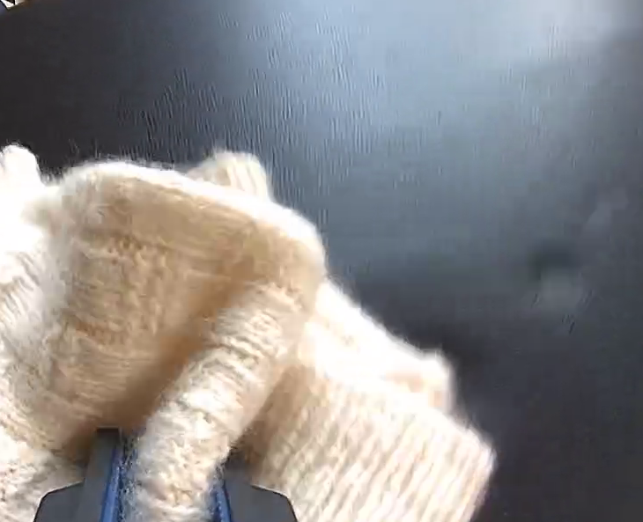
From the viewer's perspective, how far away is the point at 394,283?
0.614ft

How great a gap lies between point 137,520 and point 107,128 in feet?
0.688

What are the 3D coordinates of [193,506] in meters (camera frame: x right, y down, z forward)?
(-0.022, 0.046, 0.091)

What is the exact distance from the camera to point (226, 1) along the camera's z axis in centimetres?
29.7

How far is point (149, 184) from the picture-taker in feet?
0.323

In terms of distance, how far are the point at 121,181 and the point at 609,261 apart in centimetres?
17.0

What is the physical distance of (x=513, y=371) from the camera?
16.6 centimetres

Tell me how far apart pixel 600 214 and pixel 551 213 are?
2.2 cm

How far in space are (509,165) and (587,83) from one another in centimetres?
7.6

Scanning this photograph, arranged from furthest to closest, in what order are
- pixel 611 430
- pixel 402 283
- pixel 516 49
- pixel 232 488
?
pixel 516 49 → pixel 402 283 → pixel 611 430 → pixel 232 488

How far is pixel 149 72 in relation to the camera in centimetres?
26.8

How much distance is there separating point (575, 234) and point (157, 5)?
273mm

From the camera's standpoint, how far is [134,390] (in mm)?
105

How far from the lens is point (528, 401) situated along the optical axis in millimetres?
160

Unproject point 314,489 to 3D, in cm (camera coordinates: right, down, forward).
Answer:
(0.0, 4.5, 10.2)

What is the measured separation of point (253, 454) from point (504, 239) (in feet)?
0.419

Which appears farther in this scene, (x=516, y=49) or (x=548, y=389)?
(x=516, y=49)

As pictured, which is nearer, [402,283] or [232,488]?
[232,488]

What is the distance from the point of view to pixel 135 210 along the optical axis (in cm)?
9.9

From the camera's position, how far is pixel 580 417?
15.5 centimetres

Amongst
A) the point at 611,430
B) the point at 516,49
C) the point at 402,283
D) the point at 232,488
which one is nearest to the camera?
the point at 232,488

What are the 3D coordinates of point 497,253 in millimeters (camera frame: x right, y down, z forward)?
(64, -4, 189)

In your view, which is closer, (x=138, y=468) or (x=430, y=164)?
(x=138, y=468)
